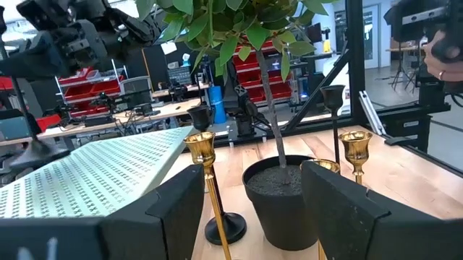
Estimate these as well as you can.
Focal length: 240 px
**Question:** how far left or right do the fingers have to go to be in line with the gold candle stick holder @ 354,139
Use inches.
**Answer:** 4.6 inches to the right

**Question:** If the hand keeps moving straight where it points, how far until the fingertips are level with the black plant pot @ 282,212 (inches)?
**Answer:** About 5.5 inches

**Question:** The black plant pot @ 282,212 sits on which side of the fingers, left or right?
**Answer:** Right

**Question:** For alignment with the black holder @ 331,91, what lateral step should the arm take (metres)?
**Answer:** 0.120 metres to the right

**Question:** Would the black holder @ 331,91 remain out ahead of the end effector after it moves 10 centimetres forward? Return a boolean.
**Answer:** True

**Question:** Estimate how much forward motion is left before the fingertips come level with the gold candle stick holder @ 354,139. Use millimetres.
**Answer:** About 131 millimetres

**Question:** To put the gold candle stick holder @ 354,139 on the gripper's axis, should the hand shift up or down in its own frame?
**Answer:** Down

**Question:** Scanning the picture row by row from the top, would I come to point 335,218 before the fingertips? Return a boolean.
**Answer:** False

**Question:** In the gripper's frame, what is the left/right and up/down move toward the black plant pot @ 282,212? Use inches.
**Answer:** 1.9 inches to the right / 5.3 inches down

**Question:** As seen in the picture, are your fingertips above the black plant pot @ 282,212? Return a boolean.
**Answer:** True

